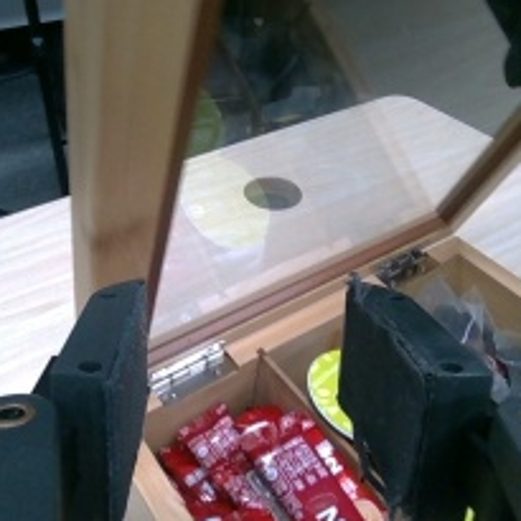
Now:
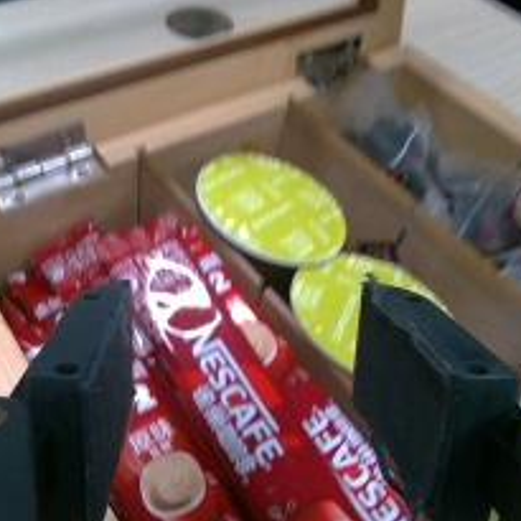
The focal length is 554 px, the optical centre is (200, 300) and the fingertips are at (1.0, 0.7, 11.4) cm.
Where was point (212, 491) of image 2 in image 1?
out of view
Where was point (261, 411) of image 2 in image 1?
out of view
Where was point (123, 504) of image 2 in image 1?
out of view
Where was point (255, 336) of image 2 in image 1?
[365, 511]
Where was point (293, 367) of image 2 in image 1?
out of view
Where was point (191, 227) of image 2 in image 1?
[306, 417]
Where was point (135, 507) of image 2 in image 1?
out of view
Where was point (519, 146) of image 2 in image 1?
out of view
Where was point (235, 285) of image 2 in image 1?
[345, 467]
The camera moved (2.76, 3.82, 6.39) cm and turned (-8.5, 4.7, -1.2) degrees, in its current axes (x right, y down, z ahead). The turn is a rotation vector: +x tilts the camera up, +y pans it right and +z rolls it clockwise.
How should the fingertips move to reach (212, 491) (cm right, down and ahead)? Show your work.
Same point in image 1: out of view, so can't triangulate
Estimated depth ≈ 12.8 cm
Right of the camera = (x − centre x) × depth / focal length = (212 − 200) × 12.8 / 554 = 0.3 cm
Down from the camera = (y − centre y) × depth / focal length = (491 − 300) × 12.8 / 554 = 4.4 cm
From the fingertips = (right, down, depth) − fingertips = (0.3, 4.4, 12.8) − (1.0, 0.7, 11.4) = (-0.7, 3.7, 1.4) cm
If I closed now, would that point be between the fingertips? no
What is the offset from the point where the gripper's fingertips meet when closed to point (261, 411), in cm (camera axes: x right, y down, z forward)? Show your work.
Same point in image 1: out of view, so can't triangulate
Estimated depth ≈ 13.3 cm
Right of the camera = (x − centre x) × depth / focal length = (261 − 200) × 13.3 / 554 = 1.5 cm
Down from the camera = (y − centre y) × depth / focal length = (411 − 300) × 13.3 / 554 = 2.7 cm
From the fingertips = (right, down, depth) − fingertips = (1.5, 2.7, 13.3) − (1.0, 0.7, 11.4) = (0.5, 2.0, 1.9) cm
If I closed now, would that point be between the fingertips? no
